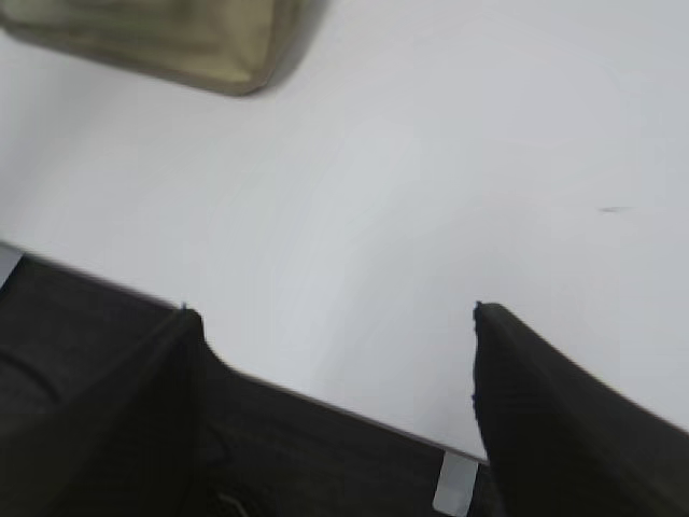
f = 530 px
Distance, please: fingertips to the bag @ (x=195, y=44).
The bag @ (x=195, y=44) is 0.314 metres away.
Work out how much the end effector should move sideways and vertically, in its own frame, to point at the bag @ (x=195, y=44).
Shift 0.096 metres left and 0.043 metres up.
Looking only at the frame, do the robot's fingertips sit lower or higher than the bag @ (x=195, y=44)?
In the frame, the robot's fingertips appear lower than the bag @ (x=195, y=44).
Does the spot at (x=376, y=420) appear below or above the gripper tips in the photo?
In the photo, the spot at (x=376, y=420) is below the gripper tips.
